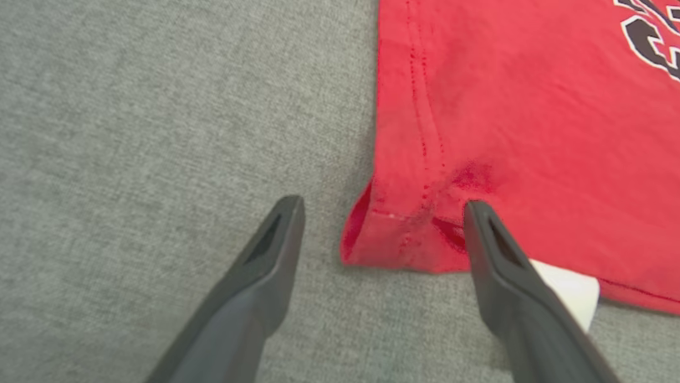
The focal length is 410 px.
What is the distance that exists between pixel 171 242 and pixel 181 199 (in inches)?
0.42

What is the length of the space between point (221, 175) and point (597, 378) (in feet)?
0.297

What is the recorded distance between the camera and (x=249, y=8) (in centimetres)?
12.9

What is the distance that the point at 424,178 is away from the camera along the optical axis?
0.367ft

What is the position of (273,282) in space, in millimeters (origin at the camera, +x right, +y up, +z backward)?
(-13, -18, -83)

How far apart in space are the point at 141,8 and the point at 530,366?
0.426 feet

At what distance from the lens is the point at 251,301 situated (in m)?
0.077

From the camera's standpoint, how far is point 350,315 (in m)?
0.104

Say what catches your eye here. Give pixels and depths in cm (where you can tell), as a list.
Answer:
- garment (589, 94): 15.7 cm
- label (577, 292)

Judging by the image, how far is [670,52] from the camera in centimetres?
19.7

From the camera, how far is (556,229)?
12.7cm

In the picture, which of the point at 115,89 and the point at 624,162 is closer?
the point at 115,89

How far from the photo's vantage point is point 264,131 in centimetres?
11.5

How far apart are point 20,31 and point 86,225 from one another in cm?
5.4

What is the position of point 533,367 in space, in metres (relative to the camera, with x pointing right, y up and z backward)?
(0.032, -0.030, -0.066)

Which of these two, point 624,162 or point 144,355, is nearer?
point 144,355

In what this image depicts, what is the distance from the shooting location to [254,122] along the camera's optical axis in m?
0.115
